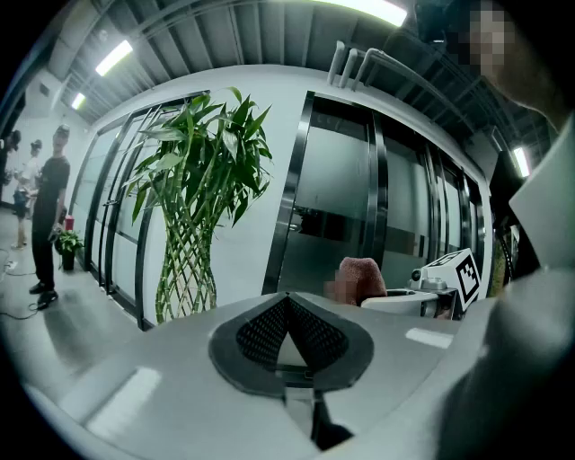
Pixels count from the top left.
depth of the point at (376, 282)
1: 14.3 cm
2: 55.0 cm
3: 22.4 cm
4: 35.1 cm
1: 14.3 cm
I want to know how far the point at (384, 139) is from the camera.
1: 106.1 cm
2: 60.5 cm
1: 106.1 cm
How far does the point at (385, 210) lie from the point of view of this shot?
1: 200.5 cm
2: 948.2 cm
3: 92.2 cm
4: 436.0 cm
3: 92.2 cm
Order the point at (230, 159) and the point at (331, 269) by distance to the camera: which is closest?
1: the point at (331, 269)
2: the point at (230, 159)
2: the point at (230, 159)
